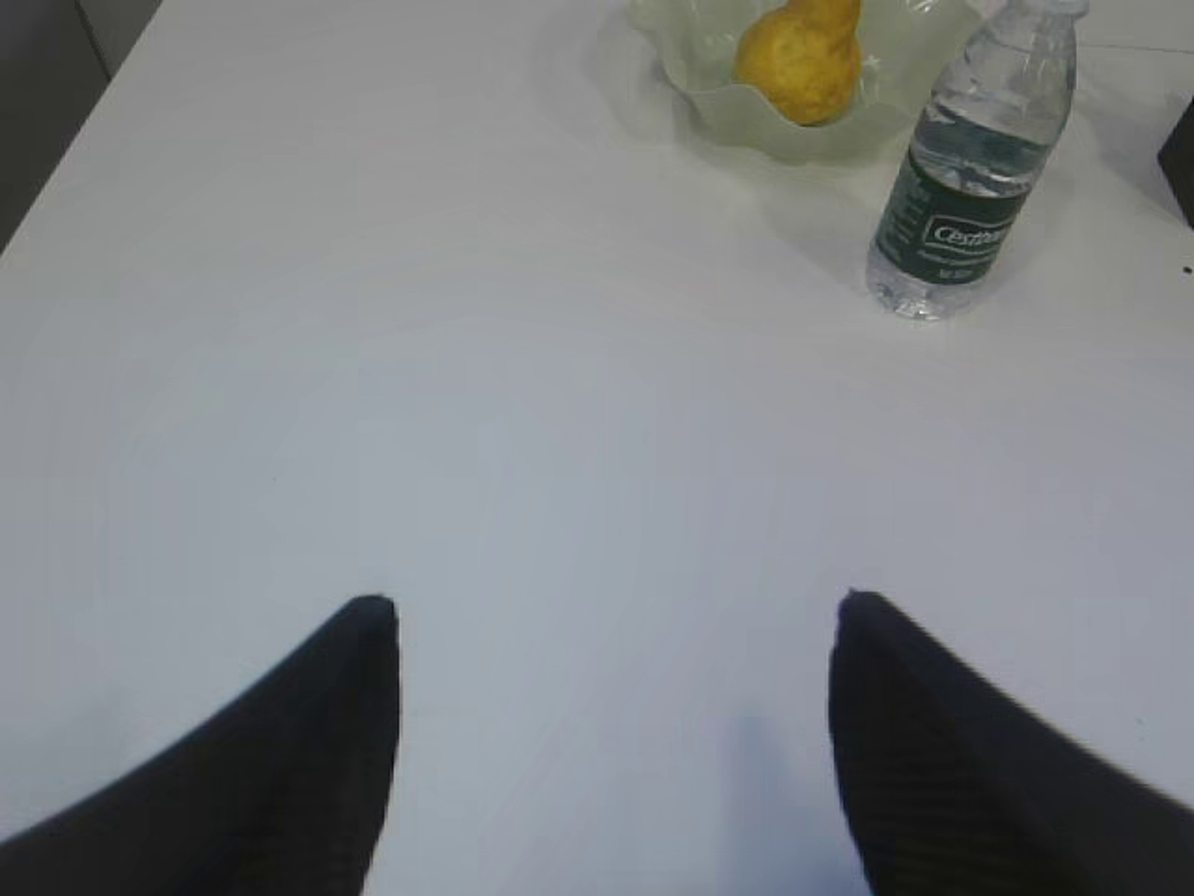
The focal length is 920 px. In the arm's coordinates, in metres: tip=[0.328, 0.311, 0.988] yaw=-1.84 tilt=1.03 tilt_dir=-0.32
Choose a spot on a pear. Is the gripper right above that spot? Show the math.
Pear: pixel (806, 56)
Where the gripper would land: below the image
Gap right in the image ≈ 0.118 m
Gap up in the image ≈ 0.392 m
Image right, in the arm's axes = (cos(yaw), sin(yaw)) = (cos(-1.84), sin(-1.84)) = (-0.266, -0.964)
Image up, in the arm's axes = (-sin(yaw), cos(yaw)) = (0.964, -0.266)
Move = gap right × image right + gap up × image up = 0.118 × (-0.266, -0.964) + 0.392 × (0.964, -0.266) = (0.347, -0.218) m
Goal = tip + move = (0.328, 0.311) + (0.347, -0.218) = (0.675, 0.093) m
Length of the move = √(0.347² + (-0.218)²) = 0.410 m
Lined up (within 0.02 m)? 0.410 ≥ 0.02, so no
